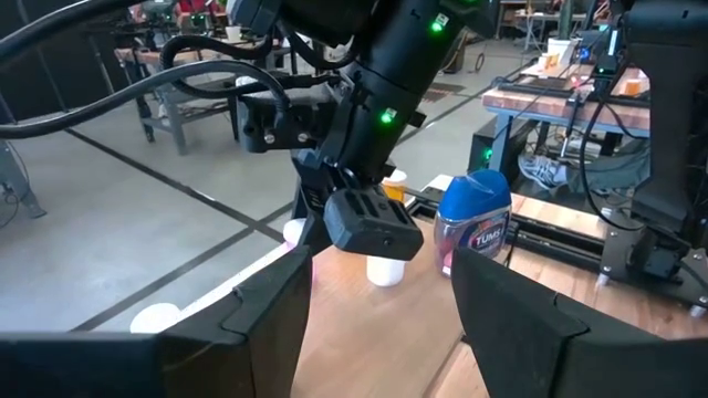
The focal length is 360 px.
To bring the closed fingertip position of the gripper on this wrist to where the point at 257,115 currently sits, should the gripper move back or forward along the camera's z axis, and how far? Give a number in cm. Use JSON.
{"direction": "forward", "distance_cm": 13.2}

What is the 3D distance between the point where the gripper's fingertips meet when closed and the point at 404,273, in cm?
22.9

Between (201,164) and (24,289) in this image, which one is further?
(201,164)

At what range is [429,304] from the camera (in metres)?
0.299

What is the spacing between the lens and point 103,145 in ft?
10.608

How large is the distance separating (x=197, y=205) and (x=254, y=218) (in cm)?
44.8

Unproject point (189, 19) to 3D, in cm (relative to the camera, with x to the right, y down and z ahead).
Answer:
(-140.0, -153.6, 298.2)

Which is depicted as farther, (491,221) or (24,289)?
(24,289)

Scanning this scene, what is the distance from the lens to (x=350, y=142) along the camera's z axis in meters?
0.240

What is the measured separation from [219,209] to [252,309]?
2.357 m

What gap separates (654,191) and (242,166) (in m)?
2.673

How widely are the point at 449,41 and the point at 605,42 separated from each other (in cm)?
152.0

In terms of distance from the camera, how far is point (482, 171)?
1.014ft

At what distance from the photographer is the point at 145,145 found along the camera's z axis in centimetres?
322.4

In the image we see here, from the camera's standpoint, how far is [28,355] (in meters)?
0.034

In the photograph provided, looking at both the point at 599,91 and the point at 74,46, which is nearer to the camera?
the point at 599,91

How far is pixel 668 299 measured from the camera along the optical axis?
1.621 feet

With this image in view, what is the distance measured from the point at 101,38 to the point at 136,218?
250.4 centimetres

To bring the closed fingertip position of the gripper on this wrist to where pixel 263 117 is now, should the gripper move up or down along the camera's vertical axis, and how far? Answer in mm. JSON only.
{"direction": "up", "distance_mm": 76}

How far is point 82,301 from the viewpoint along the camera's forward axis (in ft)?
5.338

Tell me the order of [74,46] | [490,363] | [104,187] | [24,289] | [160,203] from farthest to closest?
[74,46]
[104,187]
[160,203]
[24,289]
[490,363]

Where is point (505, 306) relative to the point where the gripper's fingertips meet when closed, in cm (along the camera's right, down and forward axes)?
(2.2, 0.3, -3.3)

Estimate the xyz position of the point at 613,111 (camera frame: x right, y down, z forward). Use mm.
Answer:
(940, -333, 1296)

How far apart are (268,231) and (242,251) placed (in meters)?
0.205

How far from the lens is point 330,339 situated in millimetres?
270

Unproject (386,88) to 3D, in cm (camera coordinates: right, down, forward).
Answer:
(1.9, -7.1, 22.5)

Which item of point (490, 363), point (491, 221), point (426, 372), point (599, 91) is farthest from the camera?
point (599, 91)
